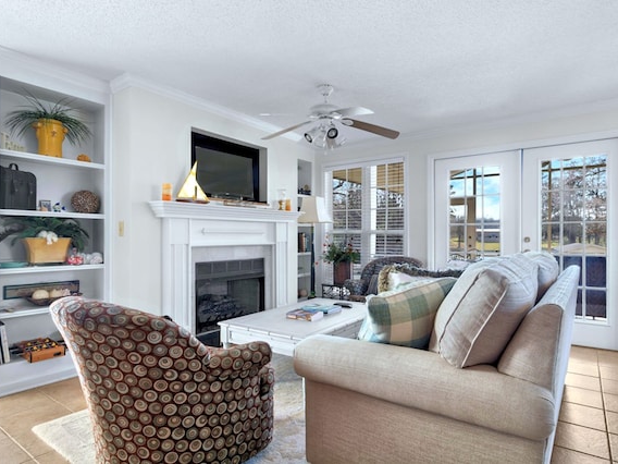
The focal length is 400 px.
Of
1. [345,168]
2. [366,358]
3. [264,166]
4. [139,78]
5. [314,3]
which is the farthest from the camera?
[345,168]

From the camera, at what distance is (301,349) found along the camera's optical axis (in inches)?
70.3

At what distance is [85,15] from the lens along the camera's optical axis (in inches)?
91.0

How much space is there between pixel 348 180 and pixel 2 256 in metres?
3.87

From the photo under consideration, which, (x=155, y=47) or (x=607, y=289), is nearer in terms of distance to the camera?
(x=155, y=47)

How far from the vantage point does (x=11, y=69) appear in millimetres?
2838

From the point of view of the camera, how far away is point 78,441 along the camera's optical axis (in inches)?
83.6

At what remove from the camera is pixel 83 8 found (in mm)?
2234

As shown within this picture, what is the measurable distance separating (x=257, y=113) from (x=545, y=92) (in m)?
2.66

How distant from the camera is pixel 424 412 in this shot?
1.48 m

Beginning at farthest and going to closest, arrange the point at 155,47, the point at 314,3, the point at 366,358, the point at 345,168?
the point at 345,168
the point at 155,47
the point at 314,3
the point at 366,358

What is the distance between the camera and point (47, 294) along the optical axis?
3.13m

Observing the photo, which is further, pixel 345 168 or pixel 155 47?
pixel 345 168

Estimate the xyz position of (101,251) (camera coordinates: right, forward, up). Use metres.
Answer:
(-1.77, 3.46, -0.16)

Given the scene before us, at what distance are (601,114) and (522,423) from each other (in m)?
3.67

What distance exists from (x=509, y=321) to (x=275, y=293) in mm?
3264

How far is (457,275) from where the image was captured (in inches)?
107

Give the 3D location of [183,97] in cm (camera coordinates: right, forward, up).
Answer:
(-111, 358, 119)

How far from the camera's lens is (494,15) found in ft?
7.41

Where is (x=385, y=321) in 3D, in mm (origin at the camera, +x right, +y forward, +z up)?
(316, 1645, -369)

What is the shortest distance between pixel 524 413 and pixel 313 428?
905mm

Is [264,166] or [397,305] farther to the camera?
[264,166]

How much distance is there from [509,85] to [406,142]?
170cm
